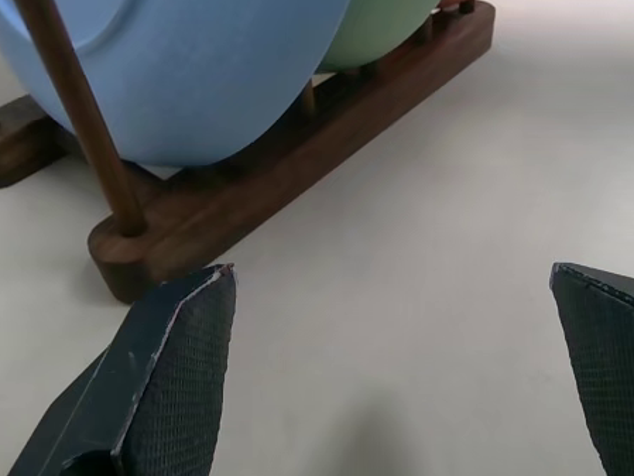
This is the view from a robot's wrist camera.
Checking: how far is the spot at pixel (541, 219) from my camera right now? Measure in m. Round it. 0.17 m from the camera.
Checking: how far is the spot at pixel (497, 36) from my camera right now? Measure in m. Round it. 0.27 m from the camera.
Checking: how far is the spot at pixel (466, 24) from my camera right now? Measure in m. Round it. 0.26 m from the camera.
